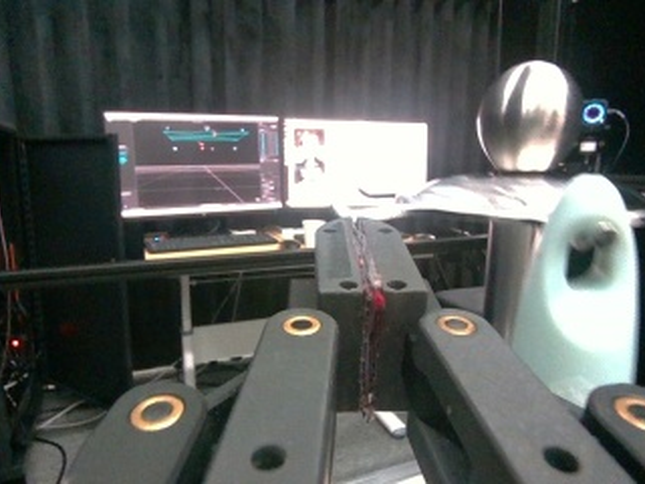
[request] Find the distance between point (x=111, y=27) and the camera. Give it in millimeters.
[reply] Its depth is about 1711 mm.
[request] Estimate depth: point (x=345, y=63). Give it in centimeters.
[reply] I'd estimate 208.4 cm.
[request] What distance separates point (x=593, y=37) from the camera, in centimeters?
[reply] About 132.1 cm.
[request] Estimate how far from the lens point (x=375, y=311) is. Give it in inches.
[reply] About 3.2 in.
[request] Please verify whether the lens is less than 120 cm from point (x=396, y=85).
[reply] no
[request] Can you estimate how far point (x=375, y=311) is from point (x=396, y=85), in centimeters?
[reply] Around 229.2 cm.
